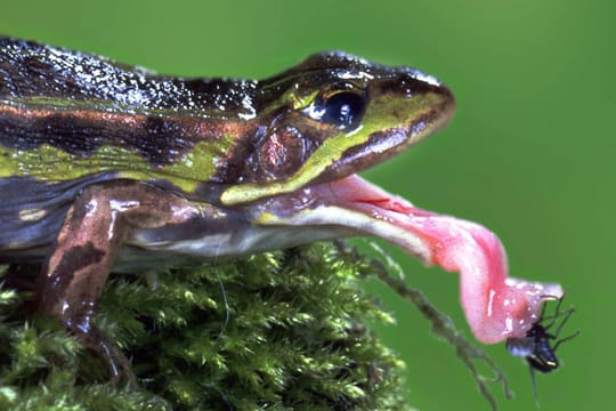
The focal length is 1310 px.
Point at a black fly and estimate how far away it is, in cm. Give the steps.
Location: (542, 343)
Opposite edges: (535, 400), (562, 297)
Apparent span = √((562 - 535)² + (400 - 297)²) = 106 px
Real span ≈ 1.0 cm
Depth = focal length · real span / apparent span = 1310 · 1.0 / 106 = 12.4 cm
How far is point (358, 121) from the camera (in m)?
0.120
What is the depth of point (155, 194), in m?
0.118
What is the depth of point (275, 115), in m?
0.120
